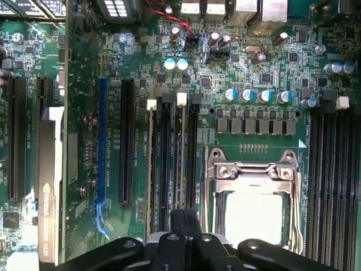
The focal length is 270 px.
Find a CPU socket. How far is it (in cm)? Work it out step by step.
Location: (253, 207)
Endpoints: (213, 199), (300, 201)
Apparent span = √((300 − 213)² + (201 − 199)²) = 87 px
Physical span ≈ 6.6 cm
Distance from the camera = focal length × physical span ÷ apparent span = 270 × 6.6 ÷ 87 = 20.5 cm
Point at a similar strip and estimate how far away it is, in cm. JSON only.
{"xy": [153, 166], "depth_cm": 20.0}
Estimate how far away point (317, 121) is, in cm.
20.2
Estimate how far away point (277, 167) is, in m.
0.202
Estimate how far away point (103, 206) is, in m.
0.198
